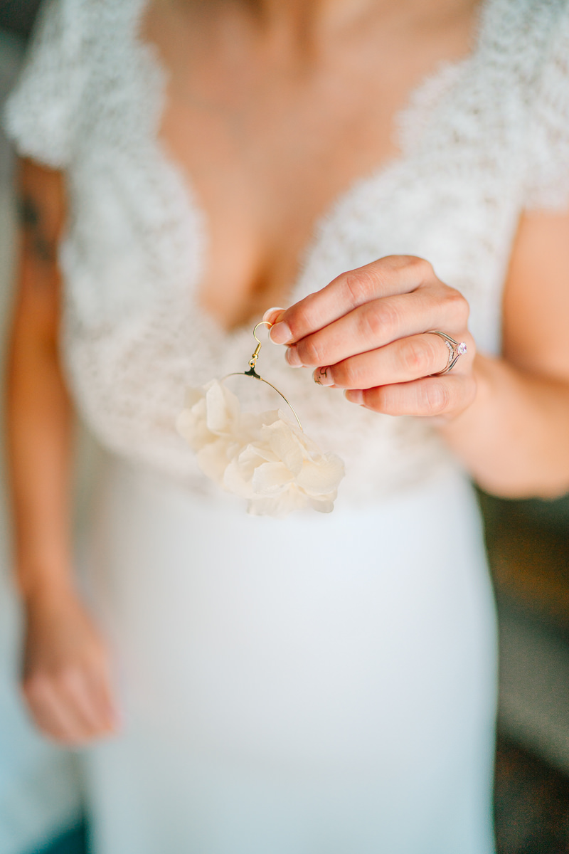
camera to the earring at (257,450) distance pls ~262 mm
